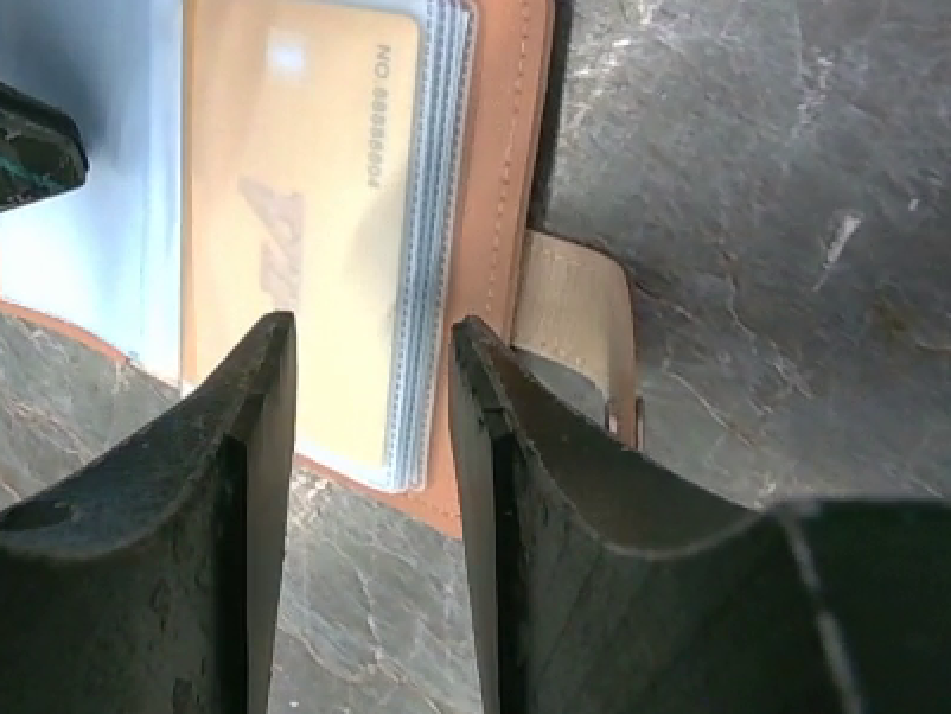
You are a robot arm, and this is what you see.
Which way to the tan card @ column 300, row 86 from the tool tip, left or right? Answer: Left.
Tool tip moves 8 cm along its heading. Still short of the tan card @ column 300, row 86 afterwards? (Y/N) Answer: N.
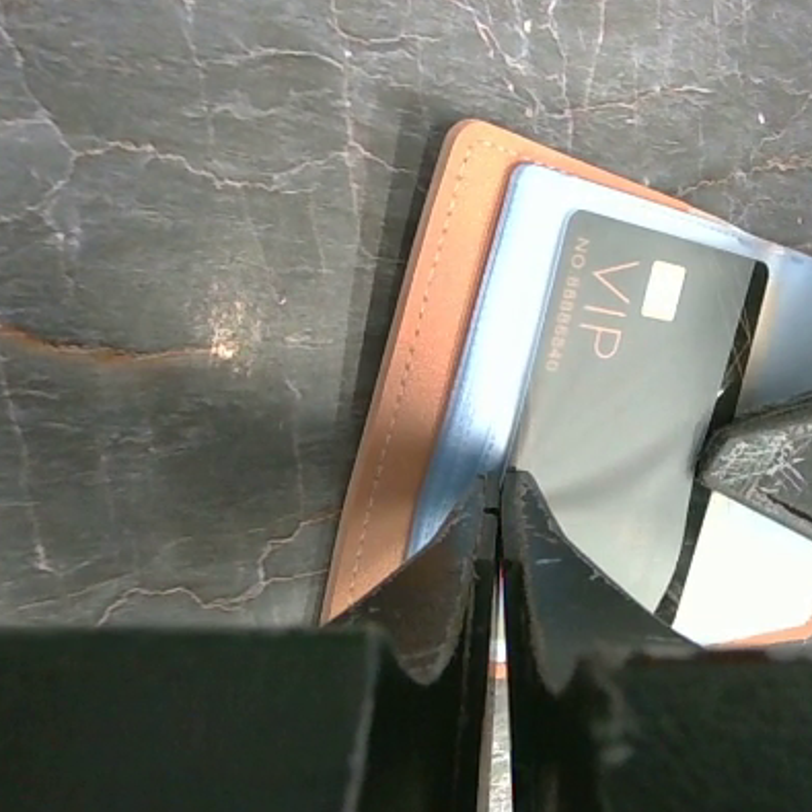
Which way to the grey-silver credit card @ column 652, row 311 from the tool tip, left or right? Answer: Right.
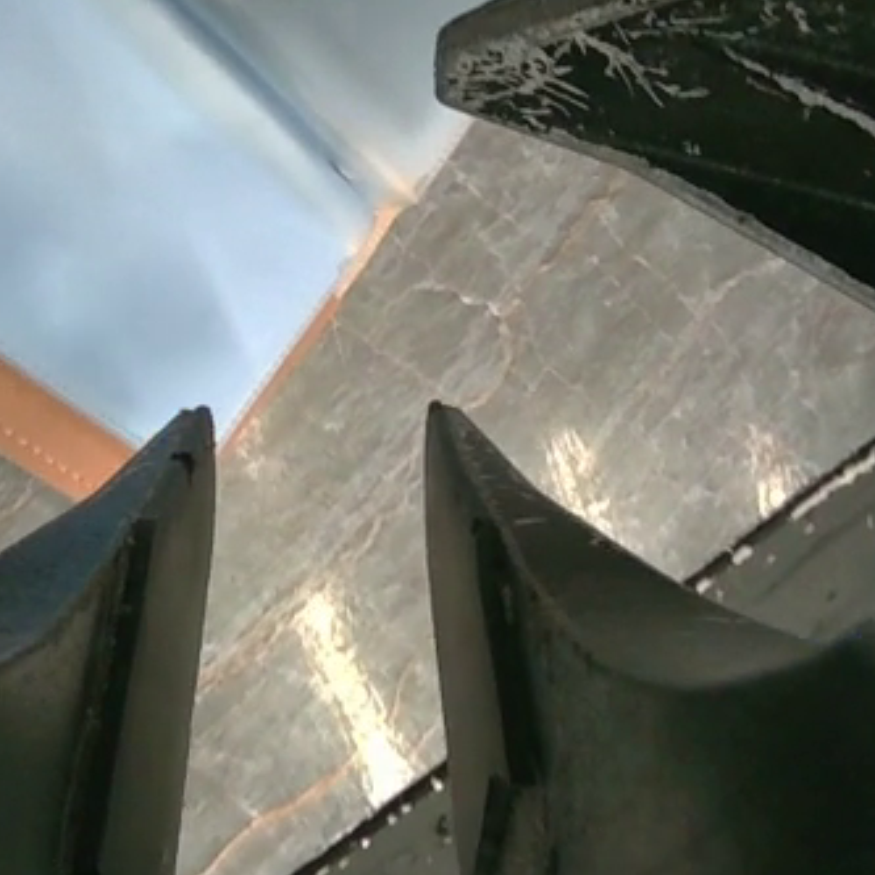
Which way to the card holder @ column 67, row 137 from the tool tip, left or right? Answer: Left.
